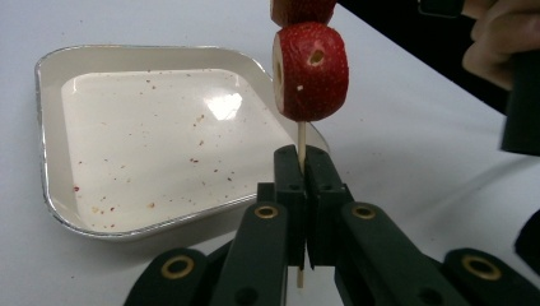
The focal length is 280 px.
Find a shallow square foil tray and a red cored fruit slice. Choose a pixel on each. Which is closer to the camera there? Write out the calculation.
Shallow square foil tray: at (54, 204), depth ≈ 10.8 cm
Red cored fruit slice: at (311, 72), depth ≈ 7.9 cm
Compare the depths: 7.9 < 10.8
Closer: red cored fruit slice
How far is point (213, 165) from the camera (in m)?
0.165
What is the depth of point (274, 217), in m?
0.068
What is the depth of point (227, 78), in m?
0.238
